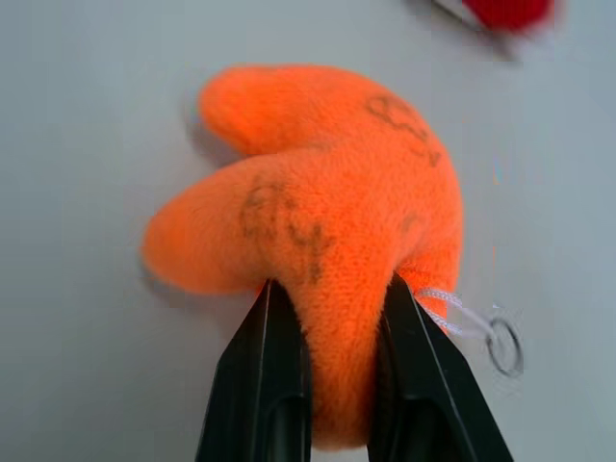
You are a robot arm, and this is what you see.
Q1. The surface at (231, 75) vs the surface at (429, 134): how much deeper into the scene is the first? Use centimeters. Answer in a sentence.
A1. The additional distance from the camera to the surface at (231, 75), beyond the surface at (429, 134), is 2.1 centimetres.

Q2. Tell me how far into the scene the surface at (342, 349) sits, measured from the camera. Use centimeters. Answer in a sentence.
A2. As far as I can tell, the surface at (342, 349) is 6.3 centimetres from the camera.

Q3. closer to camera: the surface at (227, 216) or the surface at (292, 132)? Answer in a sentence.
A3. Between the surface at (227, 216) and the surface at (292, 132), the one more in the foreground is the surface at (227, 216).

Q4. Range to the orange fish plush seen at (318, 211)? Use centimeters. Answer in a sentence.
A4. Along the camera's viewing axis, the orange fish plush seen at (318, 211) is 7.0 centimetres out.

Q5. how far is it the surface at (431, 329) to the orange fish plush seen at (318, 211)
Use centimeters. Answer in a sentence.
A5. The surface at (431, 329) and the orange fish plush seen at (318, 211) sit about 2.8 centimetres from each other.

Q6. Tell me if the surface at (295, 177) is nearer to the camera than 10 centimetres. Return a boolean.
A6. True

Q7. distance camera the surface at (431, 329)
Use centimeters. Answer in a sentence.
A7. The picture puts the surface at (431, 329) at a depth of 6.3 centimetres.

